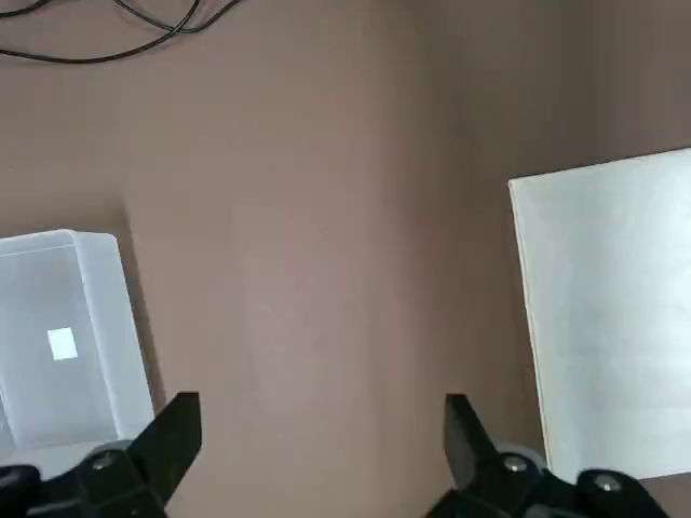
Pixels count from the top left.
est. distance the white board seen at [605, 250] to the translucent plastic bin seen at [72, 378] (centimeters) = 79.4
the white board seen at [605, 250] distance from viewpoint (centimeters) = 58.1
